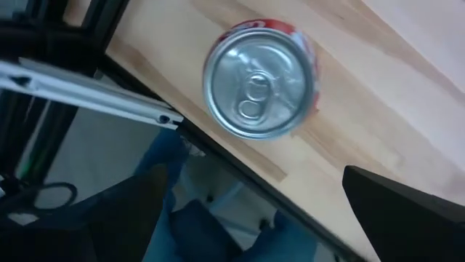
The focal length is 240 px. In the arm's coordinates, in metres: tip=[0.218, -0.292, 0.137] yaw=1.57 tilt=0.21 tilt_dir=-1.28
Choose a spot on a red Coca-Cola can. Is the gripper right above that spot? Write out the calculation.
Red Coca-Cola can: at (262, 86)
Where the gripper would land: (272, 96)
Gap right in the picture: about -0.001 m
Gap up in the picture: about 0.034 m
Picture right, in the arm's axes = (cos(yaw), sin(yaw)) = (cos(1.57), sin(1.57)) = (0.001, 1.000)
Picture up, in the arm's axes = (-sin(yaw), cos(yaw)) = (-1.000, 0.001)
Move = gap right * picture right + gap up * picture up = -0.001 * (0.001, 1.000) + 0.034 * (-1.000, 0.001) = (-0.034, -0.001) m
Goal = tip + move = (0.218, -0.292) + (-0.034, -0.001) = (0.184, -0.293) m
Distance to move = sqrt((-0.034)^2 + (-0.001)^2) = 0.034 m
Lined up (within 0.02 m)? 0.034 >= 0.02, so no
